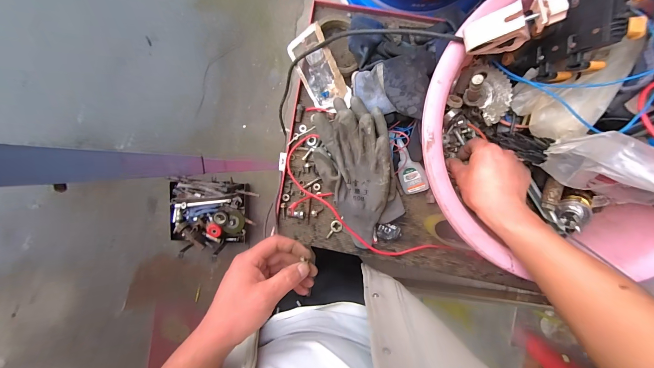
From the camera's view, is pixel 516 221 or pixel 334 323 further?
pixel 334 323

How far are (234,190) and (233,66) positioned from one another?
550 mm

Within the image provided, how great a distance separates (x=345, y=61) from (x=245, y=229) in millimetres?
913

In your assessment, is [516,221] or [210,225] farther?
[210,225]

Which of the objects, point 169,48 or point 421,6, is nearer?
point 421,6

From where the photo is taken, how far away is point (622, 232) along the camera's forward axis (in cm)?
38.7

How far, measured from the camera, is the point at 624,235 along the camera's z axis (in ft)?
1.253

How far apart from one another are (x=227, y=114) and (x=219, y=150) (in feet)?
0.547

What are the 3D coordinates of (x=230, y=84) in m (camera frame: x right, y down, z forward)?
(-0.429, -0.443, 1.251)

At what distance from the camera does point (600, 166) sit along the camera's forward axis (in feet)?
0.941

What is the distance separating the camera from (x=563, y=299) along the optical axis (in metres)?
0.285

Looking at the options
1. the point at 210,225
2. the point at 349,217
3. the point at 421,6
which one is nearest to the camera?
the point at 349,217

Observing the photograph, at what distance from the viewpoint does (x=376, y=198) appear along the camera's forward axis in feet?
1.406

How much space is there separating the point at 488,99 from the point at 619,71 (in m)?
0.130

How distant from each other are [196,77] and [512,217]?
1.532 metres

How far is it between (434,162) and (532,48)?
0.178 m

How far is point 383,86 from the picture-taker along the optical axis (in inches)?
15.37

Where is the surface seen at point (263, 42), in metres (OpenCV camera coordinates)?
(-0.272, -0.602, 1.196)

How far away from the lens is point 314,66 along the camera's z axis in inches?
17.72

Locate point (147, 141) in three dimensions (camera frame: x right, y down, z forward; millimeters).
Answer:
(-746, -178, 1164)

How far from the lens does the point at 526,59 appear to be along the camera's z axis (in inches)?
13.69

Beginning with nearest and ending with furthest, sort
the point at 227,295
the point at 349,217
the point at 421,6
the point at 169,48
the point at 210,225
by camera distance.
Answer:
1. the point at 227,295
2. the point at 349,217
3. the point at 421,6
4. the point at 210,225
5. the point at 169,48

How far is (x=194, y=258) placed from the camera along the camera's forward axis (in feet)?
3.907
